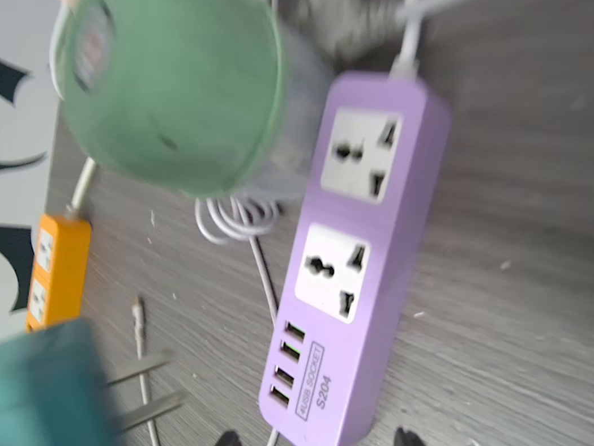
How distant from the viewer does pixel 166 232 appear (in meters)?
0.321

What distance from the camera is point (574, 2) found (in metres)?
0.143

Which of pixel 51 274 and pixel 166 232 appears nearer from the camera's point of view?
pixel 166 232

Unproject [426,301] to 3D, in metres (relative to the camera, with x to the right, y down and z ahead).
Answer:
(0.062, 0.035, 0.176)

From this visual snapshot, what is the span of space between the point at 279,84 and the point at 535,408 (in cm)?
15.5

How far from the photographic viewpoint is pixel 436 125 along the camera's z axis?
6.35 inches

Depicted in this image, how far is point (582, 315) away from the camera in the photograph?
0.438ft

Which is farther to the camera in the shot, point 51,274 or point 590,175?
point 51,274

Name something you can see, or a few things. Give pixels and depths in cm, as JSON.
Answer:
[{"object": "purple power strip", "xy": [358, 265], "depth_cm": 16.3}, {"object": "orange power strip", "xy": [58, 272], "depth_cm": 38.9}, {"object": "mint green grinder", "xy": [176, 78], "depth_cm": 12.9}]

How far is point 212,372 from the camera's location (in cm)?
27.1

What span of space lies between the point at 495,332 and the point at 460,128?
0.086m

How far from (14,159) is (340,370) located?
0.526m

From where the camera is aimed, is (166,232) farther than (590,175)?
Yes

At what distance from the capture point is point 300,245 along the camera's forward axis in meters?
0.185

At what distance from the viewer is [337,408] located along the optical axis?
16.4cm

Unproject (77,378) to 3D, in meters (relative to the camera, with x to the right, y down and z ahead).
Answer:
(-0.049, 0.032, 0.088)

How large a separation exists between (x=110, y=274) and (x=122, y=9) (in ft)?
0.967

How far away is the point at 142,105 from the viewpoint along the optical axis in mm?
132
